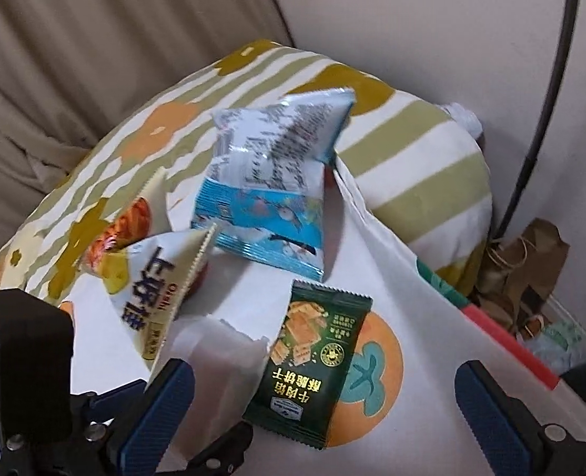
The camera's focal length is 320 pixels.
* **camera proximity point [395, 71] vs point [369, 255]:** point [369, 255]
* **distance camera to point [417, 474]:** 12.7 centimeters
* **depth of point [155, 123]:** 88.4 centimeters
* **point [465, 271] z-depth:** 46.7 centimeters
